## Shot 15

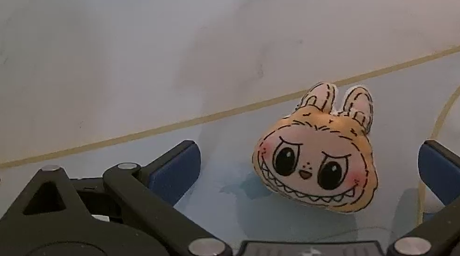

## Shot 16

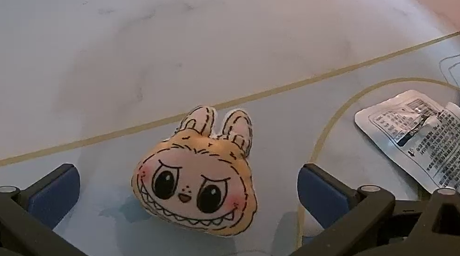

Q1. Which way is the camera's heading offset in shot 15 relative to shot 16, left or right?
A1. left

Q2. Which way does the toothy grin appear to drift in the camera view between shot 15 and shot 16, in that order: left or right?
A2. left

